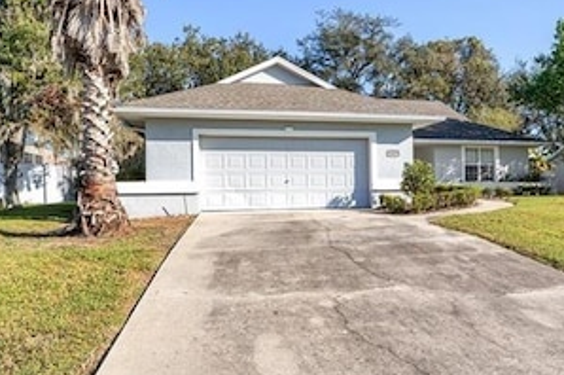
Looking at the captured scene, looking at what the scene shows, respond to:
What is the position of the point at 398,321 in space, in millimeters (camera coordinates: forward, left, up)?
(5093, -1319, -1478)

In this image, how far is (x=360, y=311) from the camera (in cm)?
540

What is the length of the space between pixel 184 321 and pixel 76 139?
17.7 m

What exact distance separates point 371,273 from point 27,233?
7528mm

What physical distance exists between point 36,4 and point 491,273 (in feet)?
68.3

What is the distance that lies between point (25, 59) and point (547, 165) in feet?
74.4

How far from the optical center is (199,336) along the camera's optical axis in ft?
16.0

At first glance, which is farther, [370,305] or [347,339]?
[370,305]

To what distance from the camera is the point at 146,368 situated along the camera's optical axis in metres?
4.21

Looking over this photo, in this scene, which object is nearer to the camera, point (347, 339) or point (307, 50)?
point (347, 339)

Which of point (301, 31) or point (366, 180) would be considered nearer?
point (366, 180)

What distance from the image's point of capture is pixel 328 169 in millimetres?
14516

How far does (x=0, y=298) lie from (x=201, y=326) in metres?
2.50

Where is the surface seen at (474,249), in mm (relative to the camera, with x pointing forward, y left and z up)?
(8108, -3486, -1109)

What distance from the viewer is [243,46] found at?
120 ft

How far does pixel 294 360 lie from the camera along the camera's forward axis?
168 inches

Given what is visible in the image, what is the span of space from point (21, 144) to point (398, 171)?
15957 mm

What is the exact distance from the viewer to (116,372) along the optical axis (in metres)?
4.15

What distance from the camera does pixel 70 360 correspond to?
14.5ft

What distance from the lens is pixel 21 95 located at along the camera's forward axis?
2063 cm

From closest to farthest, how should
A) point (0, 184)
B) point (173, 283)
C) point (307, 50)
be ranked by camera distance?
point (173, 283)
point (0, 184)
point (307, 50)

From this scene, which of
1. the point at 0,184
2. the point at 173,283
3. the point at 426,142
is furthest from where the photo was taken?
the point at 0,184

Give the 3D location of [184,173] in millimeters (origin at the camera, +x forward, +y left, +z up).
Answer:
(13778, 2596, 380)
